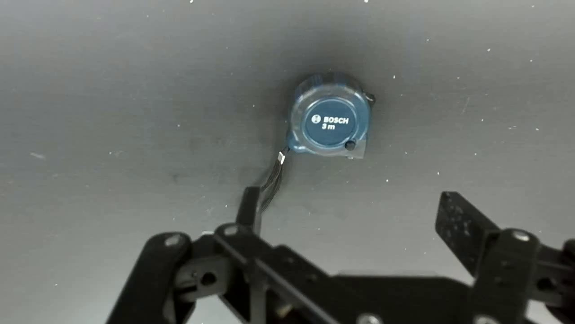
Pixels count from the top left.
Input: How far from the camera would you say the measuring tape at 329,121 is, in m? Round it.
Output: 0.24 m
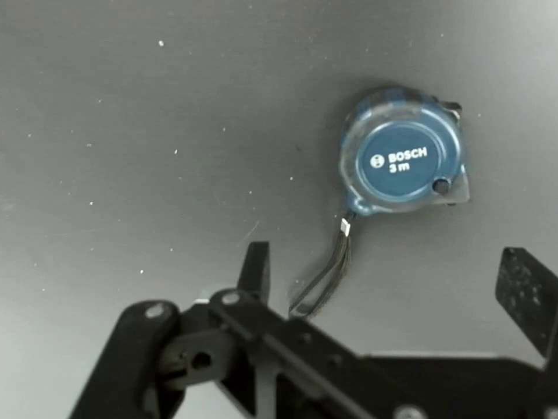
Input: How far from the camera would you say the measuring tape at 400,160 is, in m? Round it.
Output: 0.20 m
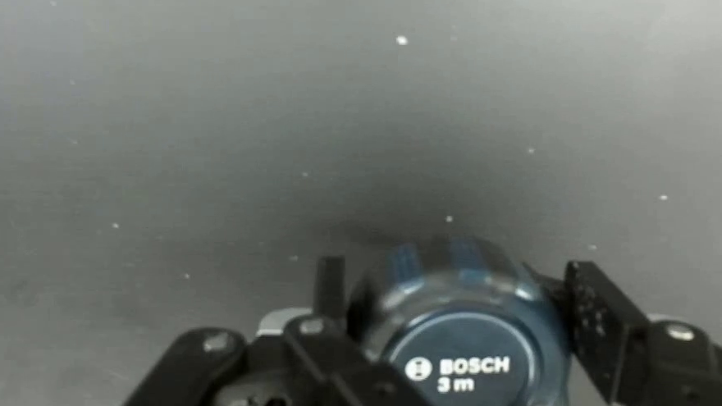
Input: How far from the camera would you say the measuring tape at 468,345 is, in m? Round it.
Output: 0.15 m
